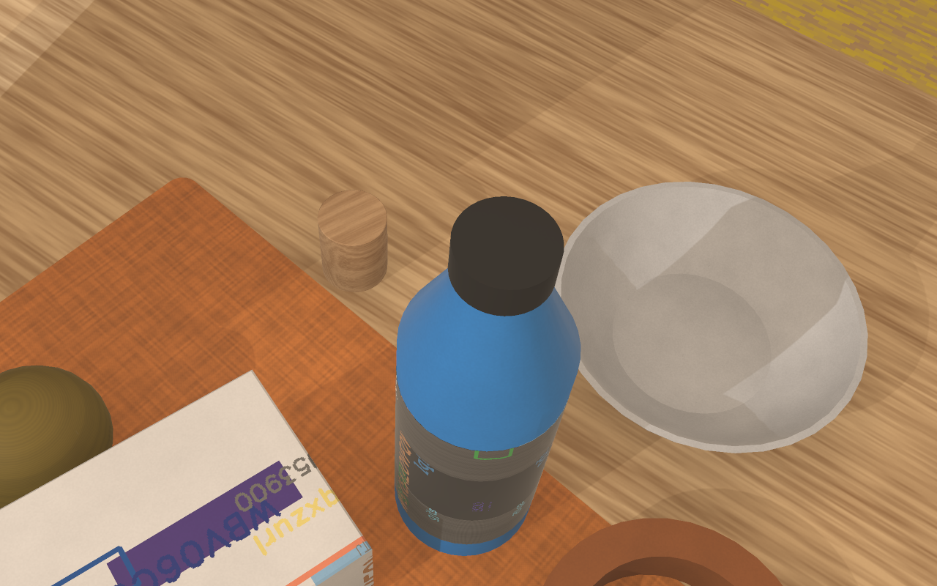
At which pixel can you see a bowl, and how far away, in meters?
(713, 317), 0.454 meters

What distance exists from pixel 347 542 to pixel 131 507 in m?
0.075

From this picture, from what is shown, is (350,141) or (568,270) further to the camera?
(350,141)

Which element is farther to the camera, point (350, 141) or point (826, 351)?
point (350, 141)

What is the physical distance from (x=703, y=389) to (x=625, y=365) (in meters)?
0.036

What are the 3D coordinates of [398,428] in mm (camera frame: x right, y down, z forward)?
(-24, 46, 333)

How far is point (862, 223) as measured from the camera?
0.495 meters

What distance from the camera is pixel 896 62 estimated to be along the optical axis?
1907mm

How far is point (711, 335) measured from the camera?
448mm

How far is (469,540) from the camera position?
0.373 metres

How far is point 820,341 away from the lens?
0.434 m

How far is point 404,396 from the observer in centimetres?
30.4

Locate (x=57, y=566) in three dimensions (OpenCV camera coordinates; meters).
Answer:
(-0.135, 0.090, 0.319)

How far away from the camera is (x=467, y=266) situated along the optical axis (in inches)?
9.82

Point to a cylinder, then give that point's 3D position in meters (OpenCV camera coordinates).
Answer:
[353, 240], at (-0.050, -0.023, 0.421)

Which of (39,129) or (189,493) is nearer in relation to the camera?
(189,493)

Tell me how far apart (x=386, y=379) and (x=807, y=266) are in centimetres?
20.0

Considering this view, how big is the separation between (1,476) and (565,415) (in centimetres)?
22.4

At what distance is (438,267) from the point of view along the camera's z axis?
46.3cm
